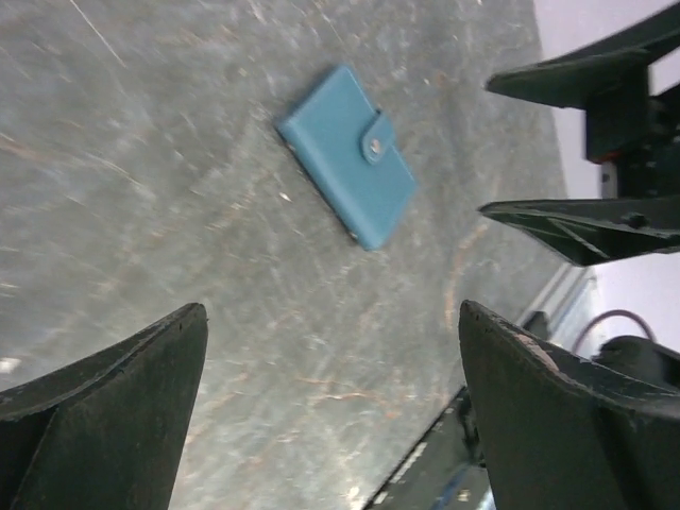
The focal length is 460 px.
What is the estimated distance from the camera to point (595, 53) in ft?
0.882

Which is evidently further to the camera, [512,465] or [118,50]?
[118,50]

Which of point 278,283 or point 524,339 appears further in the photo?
point 278,283

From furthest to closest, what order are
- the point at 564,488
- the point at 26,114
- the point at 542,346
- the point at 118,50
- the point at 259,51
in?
1. the point at 259,51
2. the point at 118,50
3. the point at 26,114
4. the point at 542,346
5. the point at 564,488

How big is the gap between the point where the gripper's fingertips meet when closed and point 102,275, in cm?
11.9

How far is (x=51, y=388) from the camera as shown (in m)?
0.082

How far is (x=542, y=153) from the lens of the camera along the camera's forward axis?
1.862 ft

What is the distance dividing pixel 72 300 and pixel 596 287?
2.356ft

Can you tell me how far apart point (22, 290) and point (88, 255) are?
2.9cm

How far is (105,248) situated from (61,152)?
0.045 metres

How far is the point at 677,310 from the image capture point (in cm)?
64.0

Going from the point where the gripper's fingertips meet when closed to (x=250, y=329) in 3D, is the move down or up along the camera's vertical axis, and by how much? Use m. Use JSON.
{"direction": "down", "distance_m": 0.024}

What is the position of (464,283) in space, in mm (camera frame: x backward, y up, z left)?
(-428, -26, -116)

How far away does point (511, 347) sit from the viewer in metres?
0.104

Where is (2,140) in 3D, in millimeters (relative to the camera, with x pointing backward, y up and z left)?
(-180, 46, 134)

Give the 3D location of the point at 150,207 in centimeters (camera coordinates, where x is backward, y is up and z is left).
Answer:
(-22.2, 2.3, 9.2)

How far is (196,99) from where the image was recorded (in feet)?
0.788

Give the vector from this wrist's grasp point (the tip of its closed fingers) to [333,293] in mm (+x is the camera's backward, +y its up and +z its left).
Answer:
(-159, -7, 2)

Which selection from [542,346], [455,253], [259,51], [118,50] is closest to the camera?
[542,346]

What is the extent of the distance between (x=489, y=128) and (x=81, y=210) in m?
0.394

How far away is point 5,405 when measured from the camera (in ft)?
0.234

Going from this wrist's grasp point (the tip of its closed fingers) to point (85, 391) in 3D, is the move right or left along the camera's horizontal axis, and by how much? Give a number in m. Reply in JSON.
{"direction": "left", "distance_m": 0.042}

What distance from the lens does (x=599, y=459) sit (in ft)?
0.228

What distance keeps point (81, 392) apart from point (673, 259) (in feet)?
2.410

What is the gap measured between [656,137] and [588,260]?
82 mm

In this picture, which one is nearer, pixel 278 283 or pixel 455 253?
pixel 278 283

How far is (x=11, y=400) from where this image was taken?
0.075m
